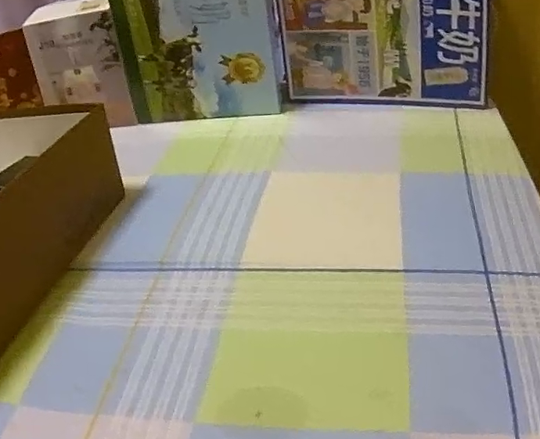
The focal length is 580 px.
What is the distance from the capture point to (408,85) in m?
0.771

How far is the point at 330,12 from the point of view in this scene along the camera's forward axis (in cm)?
73.7

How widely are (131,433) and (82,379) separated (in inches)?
2.95

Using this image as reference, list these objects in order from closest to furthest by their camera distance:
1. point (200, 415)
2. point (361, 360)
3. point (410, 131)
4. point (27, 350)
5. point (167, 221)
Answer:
point (200, 415)
point (361, 360)
point (27, 350)
point (167, 221)
point (410, 131)

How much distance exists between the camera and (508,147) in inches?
26.49

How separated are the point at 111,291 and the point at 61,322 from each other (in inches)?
2.15

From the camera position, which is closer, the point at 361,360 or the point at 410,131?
the point at 361,360

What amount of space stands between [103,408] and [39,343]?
4.15 inches

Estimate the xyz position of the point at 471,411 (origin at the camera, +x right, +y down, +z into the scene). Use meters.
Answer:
(0.140, 0.125, 0.368)

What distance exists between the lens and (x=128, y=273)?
1.748ft

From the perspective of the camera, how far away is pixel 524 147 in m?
0.900

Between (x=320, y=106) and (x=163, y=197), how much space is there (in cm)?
28.1

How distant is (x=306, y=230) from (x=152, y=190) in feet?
0.651

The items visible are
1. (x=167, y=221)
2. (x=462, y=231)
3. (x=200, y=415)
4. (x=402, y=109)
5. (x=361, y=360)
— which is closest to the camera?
(x=200, y=415)

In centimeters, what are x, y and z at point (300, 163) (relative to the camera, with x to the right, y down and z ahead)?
(3.6, -6.5, 67.5)

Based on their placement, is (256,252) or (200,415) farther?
(256,252)

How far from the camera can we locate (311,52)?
0.773 m

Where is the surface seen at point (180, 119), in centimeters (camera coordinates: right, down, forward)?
(-12.2, -14.2, 80.8)

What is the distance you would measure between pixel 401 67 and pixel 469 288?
0.385m

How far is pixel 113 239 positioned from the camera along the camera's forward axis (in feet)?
1.911

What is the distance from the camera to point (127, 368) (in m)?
0.431

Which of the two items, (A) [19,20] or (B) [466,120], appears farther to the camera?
(A) [19,20]

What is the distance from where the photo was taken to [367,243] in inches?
21.12
